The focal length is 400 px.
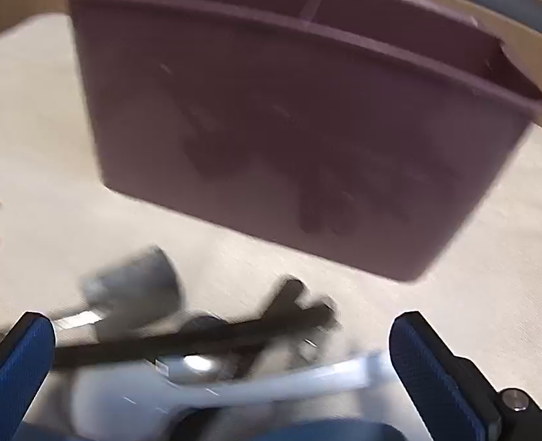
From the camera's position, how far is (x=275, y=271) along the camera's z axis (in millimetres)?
184

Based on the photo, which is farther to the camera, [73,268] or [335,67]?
[73,268]

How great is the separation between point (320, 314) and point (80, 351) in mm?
98

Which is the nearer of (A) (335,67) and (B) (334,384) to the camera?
(A) (335,67)

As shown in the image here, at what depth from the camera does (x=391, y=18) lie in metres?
0.164

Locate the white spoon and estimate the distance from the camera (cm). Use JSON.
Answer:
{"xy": [225, 391], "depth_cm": 13.4}

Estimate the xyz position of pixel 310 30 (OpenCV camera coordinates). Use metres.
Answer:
(0.013, -0.055, 0.108)

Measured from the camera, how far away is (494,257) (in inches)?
8.06

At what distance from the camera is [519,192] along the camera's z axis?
9.51 inches

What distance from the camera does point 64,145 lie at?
21.7cm

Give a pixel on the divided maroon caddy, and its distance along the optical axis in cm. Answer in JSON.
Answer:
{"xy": [291, 120], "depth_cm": 13.4}

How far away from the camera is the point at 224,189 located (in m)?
0.170

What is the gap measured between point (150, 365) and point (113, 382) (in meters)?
0.016

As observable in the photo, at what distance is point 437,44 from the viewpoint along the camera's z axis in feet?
0.541

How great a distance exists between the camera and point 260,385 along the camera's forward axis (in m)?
0.138

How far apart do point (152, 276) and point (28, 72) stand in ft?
0.745

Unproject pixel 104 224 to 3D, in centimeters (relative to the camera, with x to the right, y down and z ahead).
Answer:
(-8.2, 0.3, 18.7)

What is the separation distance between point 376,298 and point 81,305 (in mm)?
133

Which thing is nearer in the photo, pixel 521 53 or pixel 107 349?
pixel 107 349
